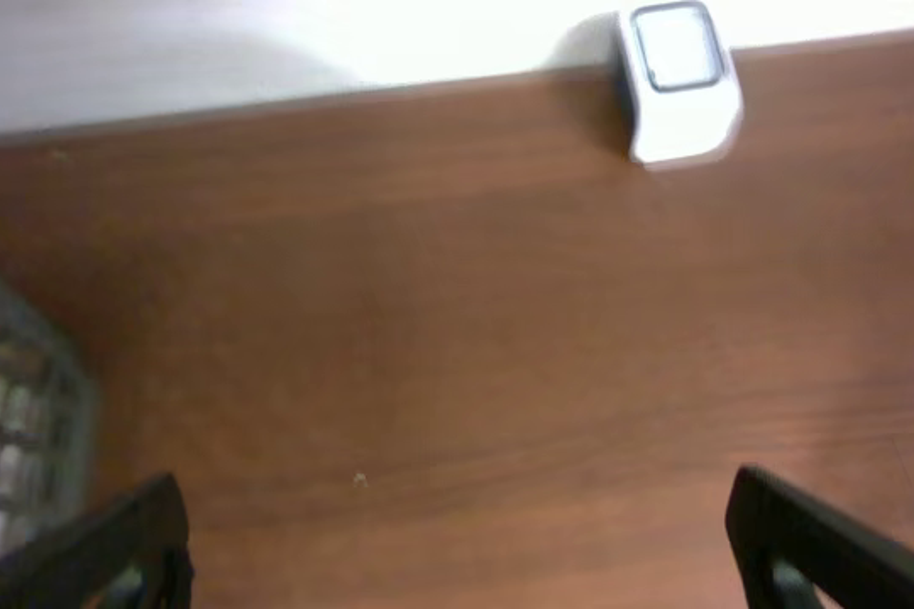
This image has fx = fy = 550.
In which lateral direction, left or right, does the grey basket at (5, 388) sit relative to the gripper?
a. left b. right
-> a
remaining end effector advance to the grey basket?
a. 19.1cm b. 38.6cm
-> a
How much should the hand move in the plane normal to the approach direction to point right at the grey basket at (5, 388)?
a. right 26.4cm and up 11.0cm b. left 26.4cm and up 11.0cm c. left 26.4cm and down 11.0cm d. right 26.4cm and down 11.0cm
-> c
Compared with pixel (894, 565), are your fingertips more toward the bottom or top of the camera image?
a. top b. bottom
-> a
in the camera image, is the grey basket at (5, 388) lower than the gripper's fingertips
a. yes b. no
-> b
